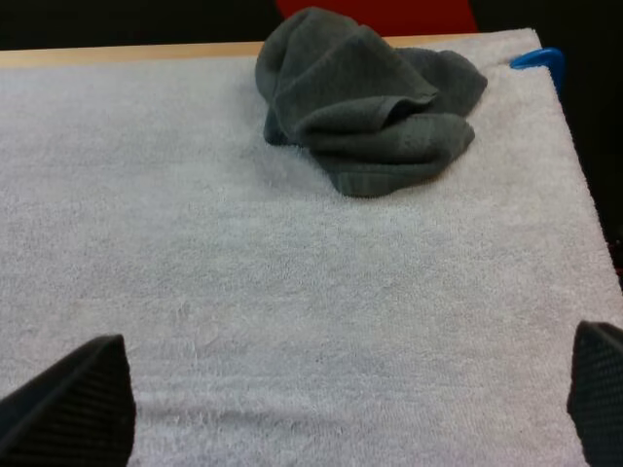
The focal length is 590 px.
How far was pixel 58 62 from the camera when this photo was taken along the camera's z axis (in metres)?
0.693

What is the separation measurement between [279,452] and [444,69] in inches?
14.53

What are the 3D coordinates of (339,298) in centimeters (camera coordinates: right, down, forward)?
(1.4, 3.9, 41.0)

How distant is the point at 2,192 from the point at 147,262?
179mm

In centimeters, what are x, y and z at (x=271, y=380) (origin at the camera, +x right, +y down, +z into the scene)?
(-2.9, 8.6, 36.9)

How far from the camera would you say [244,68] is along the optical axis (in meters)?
0.643

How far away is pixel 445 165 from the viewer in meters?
0.479

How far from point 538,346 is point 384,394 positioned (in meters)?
0.101

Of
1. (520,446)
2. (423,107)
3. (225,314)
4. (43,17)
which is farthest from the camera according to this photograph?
(43,17)

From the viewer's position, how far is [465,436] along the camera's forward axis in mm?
333

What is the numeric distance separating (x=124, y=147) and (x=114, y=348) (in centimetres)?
49.9

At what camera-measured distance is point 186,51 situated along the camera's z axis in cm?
68.6

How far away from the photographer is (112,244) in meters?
0.469

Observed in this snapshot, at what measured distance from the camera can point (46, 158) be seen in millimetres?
560

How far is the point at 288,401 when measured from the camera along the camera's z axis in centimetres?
35.8

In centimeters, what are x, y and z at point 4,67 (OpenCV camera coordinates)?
(-36.8, -20.5, 69.9)

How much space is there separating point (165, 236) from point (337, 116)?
16.7 cm

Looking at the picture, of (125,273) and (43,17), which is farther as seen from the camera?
(43,17)

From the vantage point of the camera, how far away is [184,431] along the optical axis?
0.350m

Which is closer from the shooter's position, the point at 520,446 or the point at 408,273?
the point at 520,446

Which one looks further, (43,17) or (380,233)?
(43,17)

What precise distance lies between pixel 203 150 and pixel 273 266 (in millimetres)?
166

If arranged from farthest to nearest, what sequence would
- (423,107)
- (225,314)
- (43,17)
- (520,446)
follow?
(43,17), (423,107), (225,314), (520,446)
